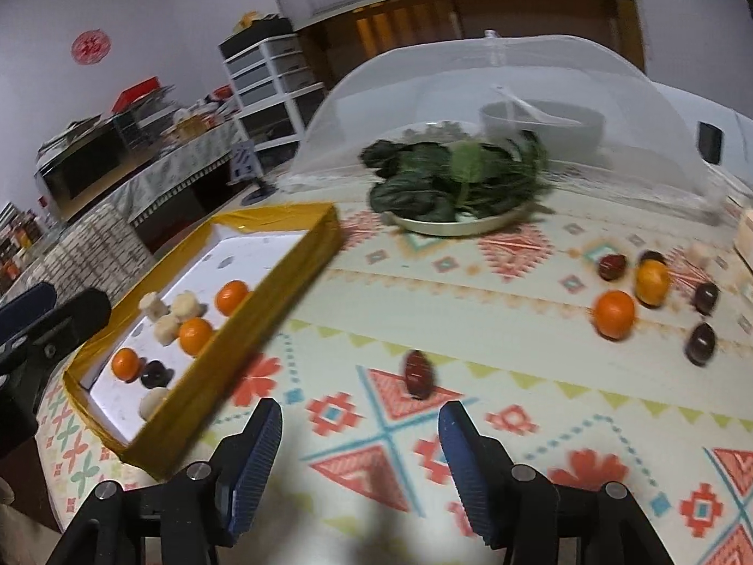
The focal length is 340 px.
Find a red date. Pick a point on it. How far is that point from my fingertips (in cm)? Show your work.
Where the fingertips would meet: at (361, 412), depth ≈ 12.9 cm
Red date: at (419, 379), depth ≈ 19.3 cm
Forward = object depth - fingertip depth = 19.3 - 12.9 = 6.4 cm
Right of the fingertips ≈ 3.5 cm
Down from the fingertips ≈ -0.1 cm
Total distance = √(forward² + right² + down²) = √(6.4² + 3.5² + (-0.1)²) = 7.3 cm
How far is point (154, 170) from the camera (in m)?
1.14
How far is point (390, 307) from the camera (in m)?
0.27
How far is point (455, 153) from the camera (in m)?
0.30
